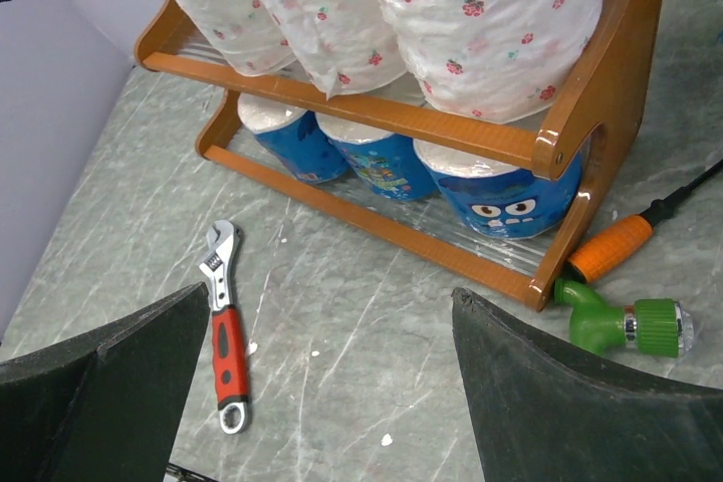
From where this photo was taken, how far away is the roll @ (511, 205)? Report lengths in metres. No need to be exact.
0.31 m.

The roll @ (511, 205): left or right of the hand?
Right.

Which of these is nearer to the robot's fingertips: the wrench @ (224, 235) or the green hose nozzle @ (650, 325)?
The green hose nozzle.

